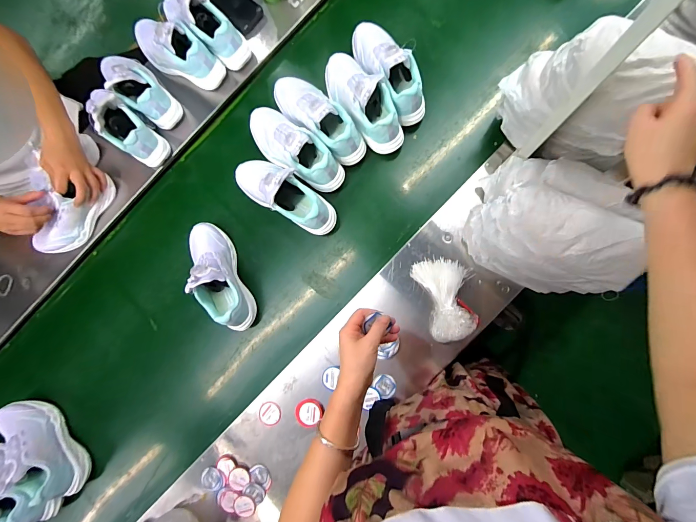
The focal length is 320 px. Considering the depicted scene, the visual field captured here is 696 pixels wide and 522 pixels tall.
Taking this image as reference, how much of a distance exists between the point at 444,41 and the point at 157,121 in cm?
70.8

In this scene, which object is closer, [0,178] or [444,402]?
[444,402]

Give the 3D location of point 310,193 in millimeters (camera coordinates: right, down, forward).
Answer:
(-79, -142, 673)

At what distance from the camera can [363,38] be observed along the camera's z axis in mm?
717

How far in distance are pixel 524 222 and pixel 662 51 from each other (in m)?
0.258

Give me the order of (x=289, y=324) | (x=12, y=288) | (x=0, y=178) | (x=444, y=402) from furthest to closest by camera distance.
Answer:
(x=0, y=178) > (x=12, y=288) > (x=289, y=324) > (x=444, y=402)

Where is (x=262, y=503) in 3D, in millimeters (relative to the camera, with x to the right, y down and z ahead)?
(-182, 515, 679)

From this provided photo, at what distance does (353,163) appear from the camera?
0.738m

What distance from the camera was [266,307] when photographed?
0.757 m

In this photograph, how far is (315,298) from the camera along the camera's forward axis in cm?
73.1

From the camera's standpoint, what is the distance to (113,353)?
0.832 m

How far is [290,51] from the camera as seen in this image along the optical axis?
818 millimetres

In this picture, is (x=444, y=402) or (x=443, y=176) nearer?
(x=444, y=402)

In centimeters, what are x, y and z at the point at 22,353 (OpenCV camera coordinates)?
(-87.1, 24.8, 85.6)

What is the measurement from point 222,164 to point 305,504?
723 millimetres

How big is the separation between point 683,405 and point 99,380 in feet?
3.638

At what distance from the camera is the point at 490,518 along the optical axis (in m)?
0.236

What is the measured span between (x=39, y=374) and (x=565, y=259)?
49.35 inches

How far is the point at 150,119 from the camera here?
0.769m

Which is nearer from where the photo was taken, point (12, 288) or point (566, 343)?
point (12, 288)

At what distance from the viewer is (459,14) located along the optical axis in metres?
0.751

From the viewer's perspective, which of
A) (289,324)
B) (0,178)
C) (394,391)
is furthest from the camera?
(0,178)

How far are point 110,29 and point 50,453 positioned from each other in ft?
7.133
